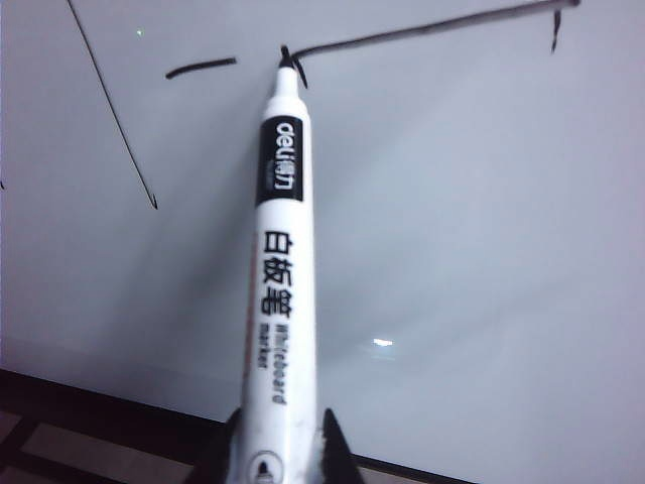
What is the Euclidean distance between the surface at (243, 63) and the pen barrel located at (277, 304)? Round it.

9cm.

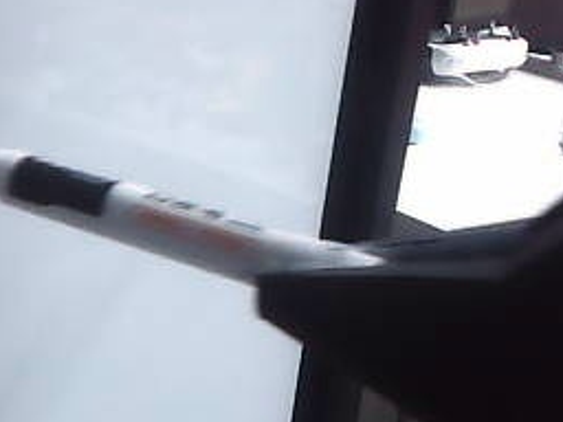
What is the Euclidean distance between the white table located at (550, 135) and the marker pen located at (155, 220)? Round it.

112cm.

